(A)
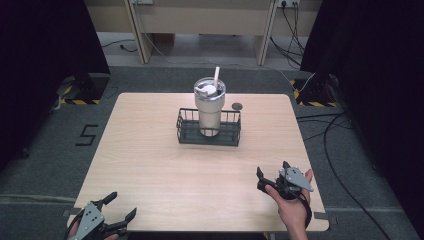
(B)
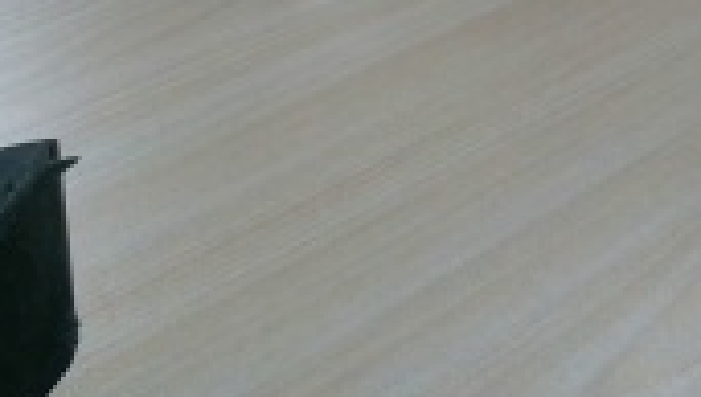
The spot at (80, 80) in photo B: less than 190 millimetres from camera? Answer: no
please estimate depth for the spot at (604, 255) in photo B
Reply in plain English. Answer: I'd estimate 212 millimetres.
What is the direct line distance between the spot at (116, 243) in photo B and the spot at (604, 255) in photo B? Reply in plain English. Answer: Roughly 120 millimetres in a straight line.
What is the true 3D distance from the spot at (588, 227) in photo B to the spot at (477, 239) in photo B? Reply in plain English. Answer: Roughly 27 millimetres.
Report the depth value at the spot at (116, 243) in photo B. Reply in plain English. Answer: I'd say 228 millimetres.
